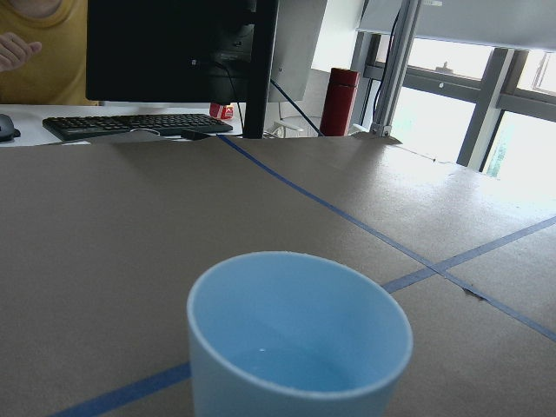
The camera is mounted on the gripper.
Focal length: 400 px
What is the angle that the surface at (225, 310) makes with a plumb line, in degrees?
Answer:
7°
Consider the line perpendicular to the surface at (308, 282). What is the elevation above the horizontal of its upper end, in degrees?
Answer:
9°
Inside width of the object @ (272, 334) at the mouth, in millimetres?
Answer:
75mm
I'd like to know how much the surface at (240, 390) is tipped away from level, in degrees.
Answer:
90°
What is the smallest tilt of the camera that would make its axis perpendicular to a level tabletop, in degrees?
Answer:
67°
